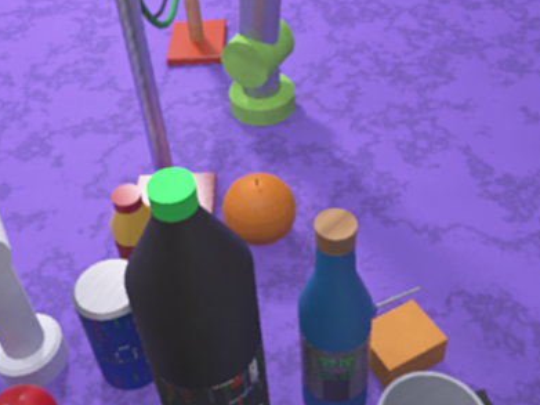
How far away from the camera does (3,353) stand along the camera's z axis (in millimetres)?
657

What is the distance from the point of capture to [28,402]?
1.923ft

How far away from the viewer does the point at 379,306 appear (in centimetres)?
70.3

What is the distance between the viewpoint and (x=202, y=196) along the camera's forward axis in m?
0.821

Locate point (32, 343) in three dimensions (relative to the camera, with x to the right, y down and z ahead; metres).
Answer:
(-0.224, 0.132, 0.646)

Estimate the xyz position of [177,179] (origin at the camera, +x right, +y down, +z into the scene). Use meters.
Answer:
(-0.055, -0.014, 0.408)

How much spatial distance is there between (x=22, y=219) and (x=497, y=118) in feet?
2.062

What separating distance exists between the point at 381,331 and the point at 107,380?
265 millimetres

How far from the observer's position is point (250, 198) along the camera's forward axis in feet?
2.398

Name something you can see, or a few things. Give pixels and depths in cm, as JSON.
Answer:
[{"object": "box", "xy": [405, 343], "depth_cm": 63.8}]

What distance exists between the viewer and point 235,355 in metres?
0.472

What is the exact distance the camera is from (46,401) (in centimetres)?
59.8

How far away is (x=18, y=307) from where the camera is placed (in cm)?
61.1
